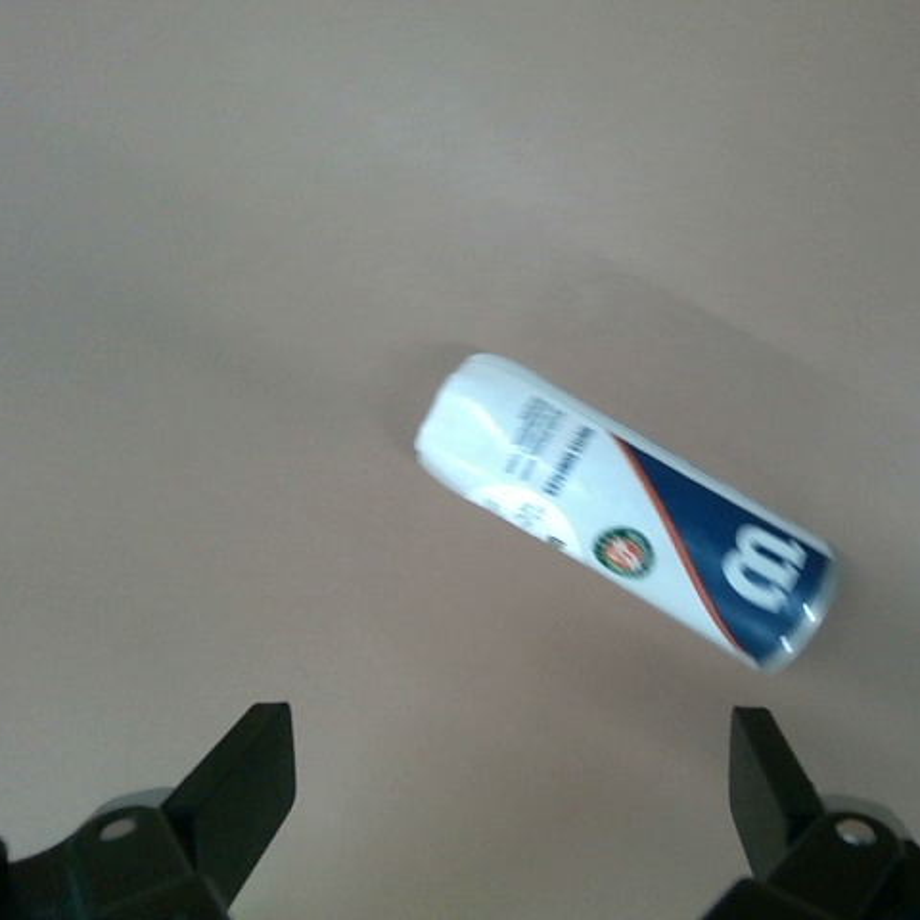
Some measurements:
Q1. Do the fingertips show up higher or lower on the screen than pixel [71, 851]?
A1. Higher.

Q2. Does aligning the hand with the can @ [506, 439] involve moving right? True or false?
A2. False.

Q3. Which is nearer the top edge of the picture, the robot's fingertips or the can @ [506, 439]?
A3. The can @ [506, 439].

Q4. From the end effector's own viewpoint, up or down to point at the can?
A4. up

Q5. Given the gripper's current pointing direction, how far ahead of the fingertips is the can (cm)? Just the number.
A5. 19

